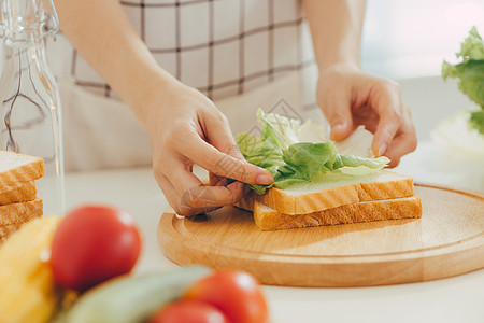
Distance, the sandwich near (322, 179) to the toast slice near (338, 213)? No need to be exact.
4 centimeters
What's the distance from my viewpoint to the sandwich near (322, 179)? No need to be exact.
69 centimeters
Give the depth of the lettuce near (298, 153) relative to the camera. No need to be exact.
66 centimeters
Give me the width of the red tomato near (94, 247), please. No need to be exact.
5 centimeters
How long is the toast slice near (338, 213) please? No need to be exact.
12 centimeters
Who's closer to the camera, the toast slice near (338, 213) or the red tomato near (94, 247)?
The red tomato
